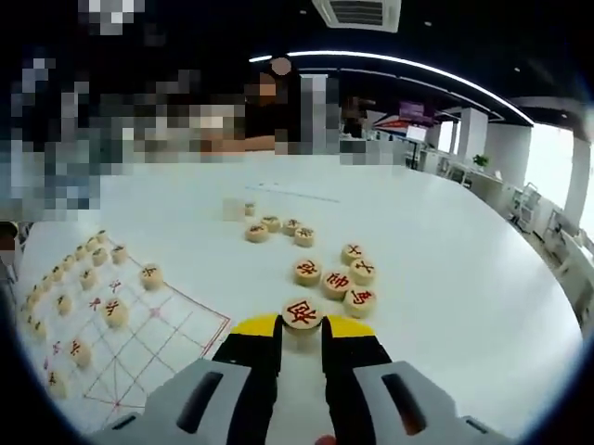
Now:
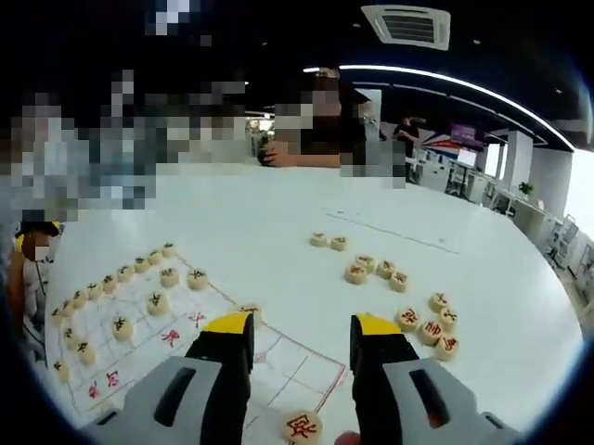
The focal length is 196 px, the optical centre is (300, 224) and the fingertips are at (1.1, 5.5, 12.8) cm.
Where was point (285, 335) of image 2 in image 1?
[178, 290]
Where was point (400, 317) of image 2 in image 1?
[296, 269]
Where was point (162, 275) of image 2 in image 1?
[93, 255]
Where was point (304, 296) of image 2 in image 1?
[203, 255]
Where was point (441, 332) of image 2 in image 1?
[349, 284]
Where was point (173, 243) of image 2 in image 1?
[105, 229]
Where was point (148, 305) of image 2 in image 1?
[81, 282]
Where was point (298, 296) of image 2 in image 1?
[197, 256]
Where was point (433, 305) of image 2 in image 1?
[343, 257]
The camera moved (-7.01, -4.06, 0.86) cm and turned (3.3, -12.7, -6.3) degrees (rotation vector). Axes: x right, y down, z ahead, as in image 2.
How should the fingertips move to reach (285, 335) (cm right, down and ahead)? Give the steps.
Match in image 1: (178, 290)
Lens distortion: too large to triangulate
Depth by eye ~ 15.6 cm
Right of the camera ~ -1.4 cm
Down from the camera ~ 10.0 cm
Offset = (right, down, depth) - fingertips = (-1.4, 10.0, 15.6) - (1.1, 5.5, 12.8) = (-2.5, 4.5, 2.8) cm
If I closed now, would that point be between the fingertips? no
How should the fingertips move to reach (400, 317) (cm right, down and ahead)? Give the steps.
Match in image 1: (296, 269)
Lens distortion: too large to triangulate
Depth by eye ~ 16.0 cm
Right of the camera ~ 9.9 cm
Down from the camera ~ 9.3 cm
Offset = (right, down, depth) - fingertips = (9.9, 9.3, 16.0) - (1.1, 5.5, 12.8) = (8.8, 3.8, 3.2) cm
If I closed now, would that point be between the fingertips? no
